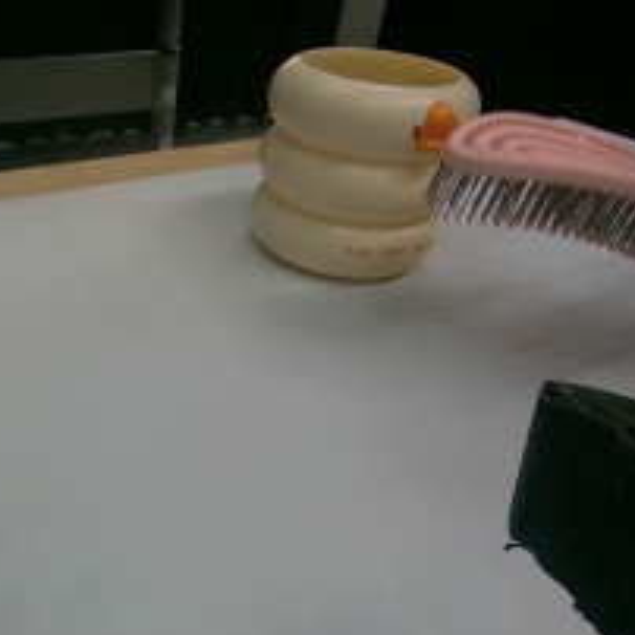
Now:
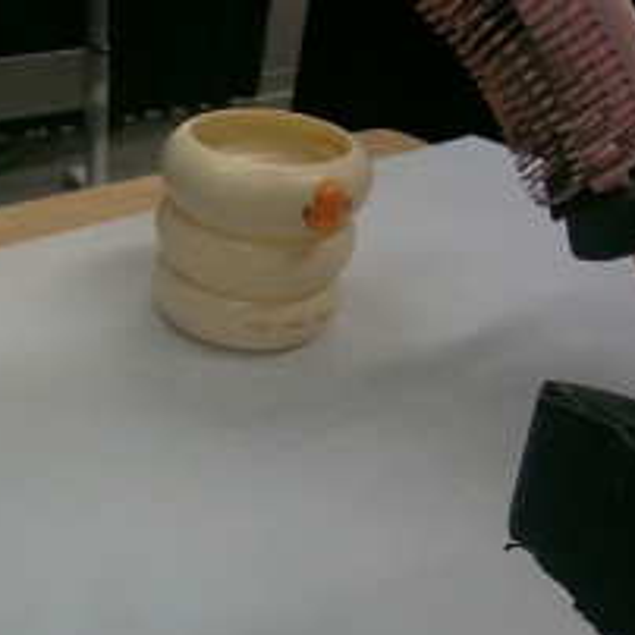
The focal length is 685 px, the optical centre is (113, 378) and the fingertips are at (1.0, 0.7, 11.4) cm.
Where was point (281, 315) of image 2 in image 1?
[380, 242]
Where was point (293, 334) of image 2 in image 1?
[391, 262]
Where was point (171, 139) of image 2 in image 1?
[283, 68]
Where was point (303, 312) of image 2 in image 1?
[402, 241]
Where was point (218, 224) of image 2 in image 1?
[326, 146]
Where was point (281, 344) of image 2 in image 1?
[376, 273]
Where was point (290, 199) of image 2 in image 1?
[401, 119]
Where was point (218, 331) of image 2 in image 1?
[316, 257]
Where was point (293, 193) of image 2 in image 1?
[405, 113]
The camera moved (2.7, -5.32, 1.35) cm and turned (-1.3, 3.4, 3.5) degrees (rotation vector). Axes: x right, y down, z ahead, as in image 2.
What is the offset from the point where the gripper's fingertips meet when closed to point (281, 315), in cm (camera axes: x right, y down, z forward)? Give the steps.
Same point in image 1: (380, 242)
Lens distortion: small
Corrected for the turn = (380, 242) rotated by (1.3, -3.4, -3.5) degrees = (326, 214)
Parallax in y = 214 − 315 = -101 px
Pixels from centre = 214 − 378 = -164 px
Depth = (focal length × move down − pixels from centre × move ahead) ÷ parallax = (685 × (-5.32) − (-164) × 1.35) ÷ (-101) = (-3644.2 − (-221.4)) ÷ (-101) = -3422.8 ÷ (-101) = 33.9 cm
Right of the camera = (x − centre x) × depth ÷ focal length = (281 − 113) × 33.9 ÷ 685 = 8.3 cm
Down from the camera = (y − centre y) × depth ÷ focal length = (315 − 378) × 33.9 ÷ 685 = -3.1 cm
Offset = (right, down, depth) − fingertips = (8.3, -3.1, 33.9) − (1.0, 0.7, 11.4) = (7.3, -3.8, 22.5) cm
Would the fingertips close on that exact spot? no
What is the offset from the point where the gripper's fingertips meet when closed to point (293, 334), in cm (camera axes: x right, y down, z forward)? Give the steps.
Same point in image 1: (391, 262)
Lens distortion: small
Corrected for the turn = (391, 262) rotated by (1.3, -3.4, -3.5) degrees = (338, 233)
Parallax in y = 233 − 334 = -101 px
Pixels from centre = 233 − 378 = -145 px
Depth = (focal length × move down − pixels from centre × move ahead) ÷ parallax = (685 × (-5.32) − (-145) × 1.35) ÷ (-101) = (-3644.2 − (-195.75)) ÷ (-101) = -3448.45 ÷ (-101) = 34.1 cm
Right of the camera = (x − centre x) × depth ÷ focal length = (293 − 113) × 34.1 ÷ 685 = 9.0 cm
Down from the camera = (y − centre y) × depth ÷ focal length = (334 − 378) × 34.1 ÷ 685 = -2.2 cm
Offset = (right, down, depth) − fingertips = (9.0, -2.2, 34.1) − (1.0, 0.7, 11.4) = (8.0, -2.9, 22.7) cm
Would the fingertips close on that exact spot? no
